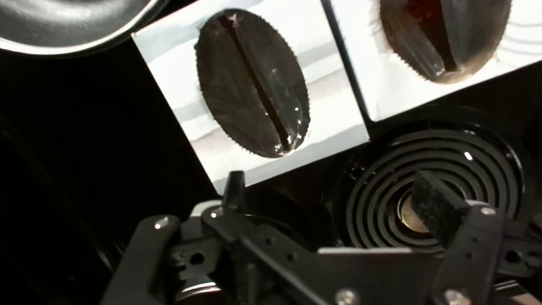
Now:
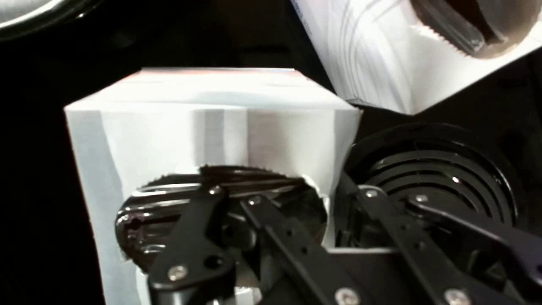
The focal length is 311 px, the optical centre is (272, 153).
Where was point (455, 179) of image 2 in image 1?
[468, 155]
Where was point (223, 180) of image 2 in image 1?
moved
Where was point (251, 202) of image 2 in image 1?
moved
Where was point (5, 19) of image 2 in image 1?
[93, 41]
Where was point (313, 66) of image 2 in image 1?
hidden
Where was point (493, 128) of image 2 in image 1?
[508, 110]
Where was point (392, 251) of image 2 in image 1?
on the gripper
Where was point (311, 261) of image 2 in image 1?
on the gripper
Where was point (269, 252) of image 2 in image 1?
on the gripper
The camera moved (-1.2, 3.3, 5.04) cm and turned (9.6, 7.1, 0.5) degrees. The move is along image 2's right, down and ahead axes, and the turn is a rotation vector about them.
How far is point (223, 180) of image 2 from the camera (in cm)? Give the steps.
Same point in image 1: it moved, so can't triangulate
Depth ≈ 13.9 cm
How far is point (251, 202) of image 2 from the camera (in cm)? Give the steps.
Same point in image 1: it moved, so can't triangulate
Depth ≈ 11.6 cm
